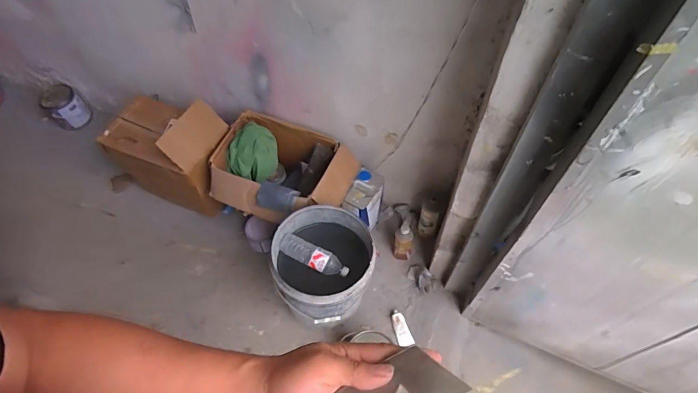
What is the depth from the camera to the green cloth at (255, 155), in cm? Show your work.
Opposite edges: (253, 121), (253, 181)
True size across the view ≈ 22.3 cm
Size in pixels = 181 - 121 = 60 px
Focal length ≈ 390 px
Distance = focal length · true size / size in pixels = 390 · 22.3 / 60 = 144.9 cm
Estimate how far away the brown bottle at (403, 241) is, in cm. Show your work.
Opposite edges: (405, 223), (401, 259)
True size across the view ≈ 13.5 cm
Size in pixels = √((405 - 401)² + (259 - 223)²) = 36 px
Distance = focal length · true size / size in pixels = 390 · 13.5 / 36 = 146.2 cm
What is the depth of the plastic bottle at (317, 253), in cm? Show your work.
Opposite edges: (281, 241), (348, 273)
True size across the view ≈ 22.7 cm
Size in pixels = √((348 - 281)² + (273 - 241)²) = 74 px
Distance = focal length · true size / size in pixels = 390 · 22.7 / 74 = 119.6 cm
